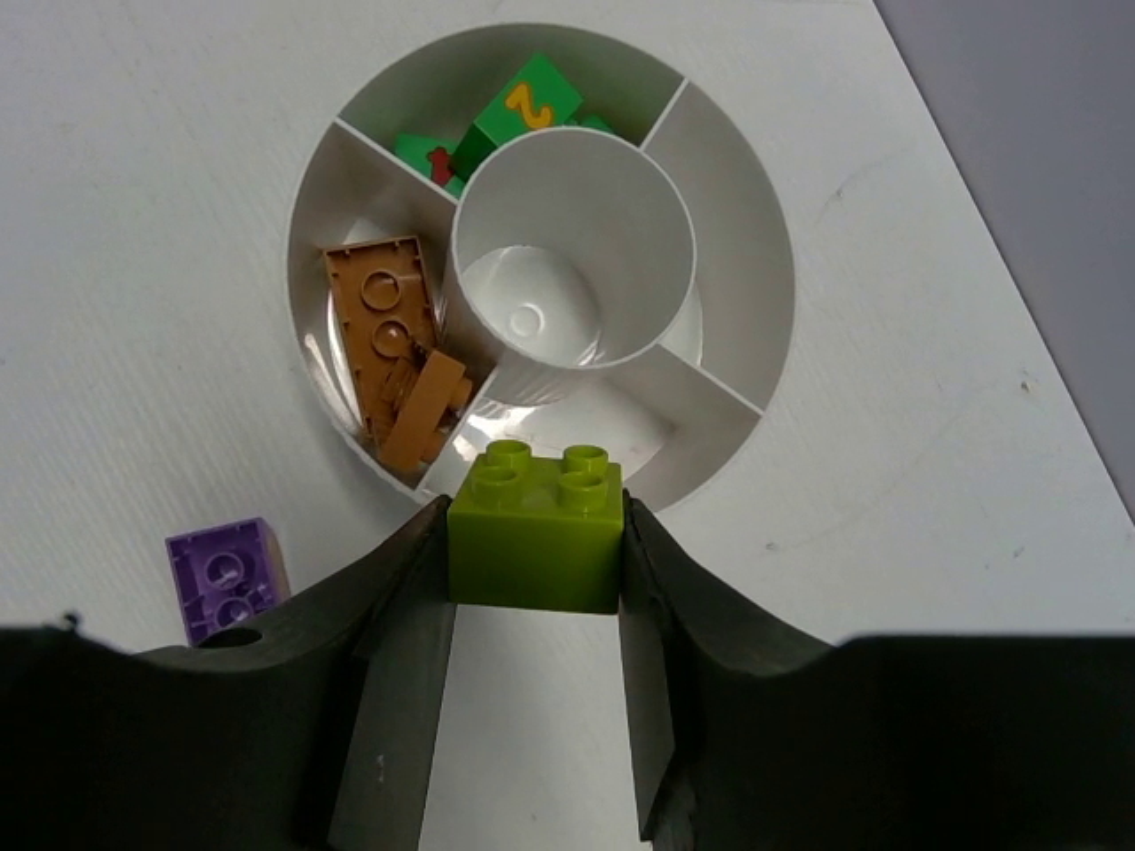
From the camera's viewpoint, the farther of the yellow-green lego at x=534, y=522 and the lime brick at x=538, y=98 is the lime brick.
A straight line from the yellow-green lego at x=534, y=522 to the purple lego at x=231, y=577 would be 0.168 meters long.
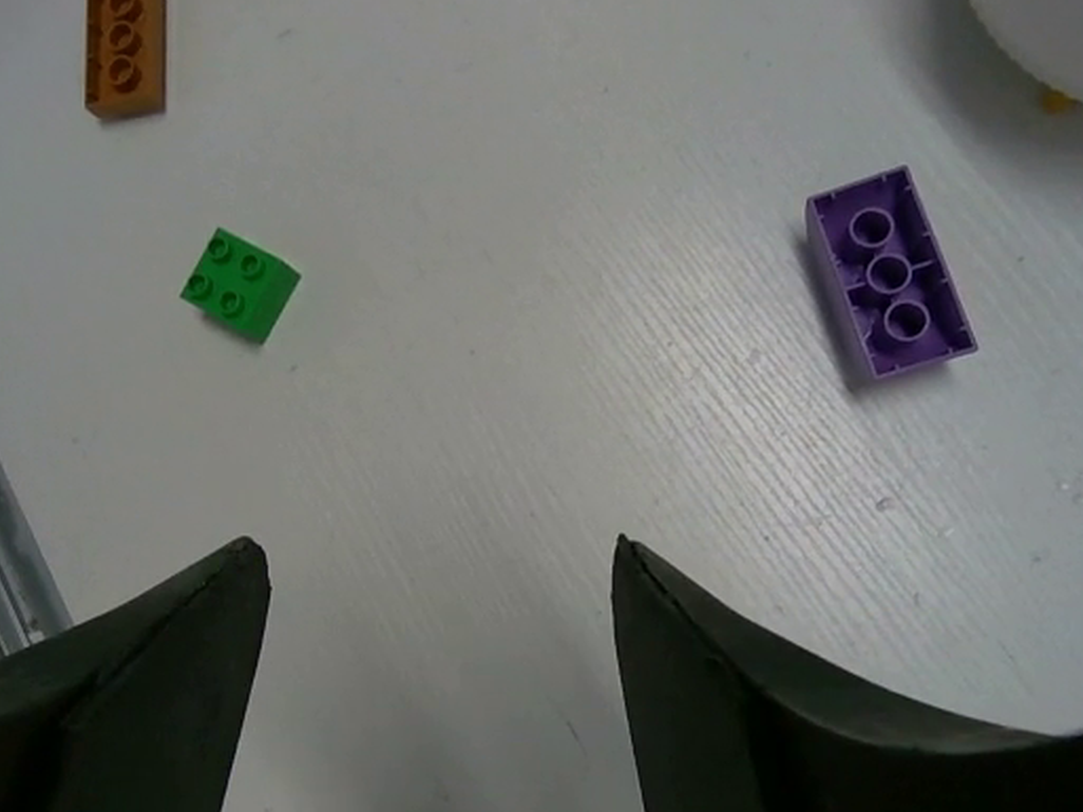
From the camera's viewpoint, the farther of the orange brick at x=127, y=24 and the purple brick at x=883, y=275 is the orange brick.
A straight line from the purple brick at x=883, y=275 to the orange brick at x=127, y=24 would be 0.320 meters long.
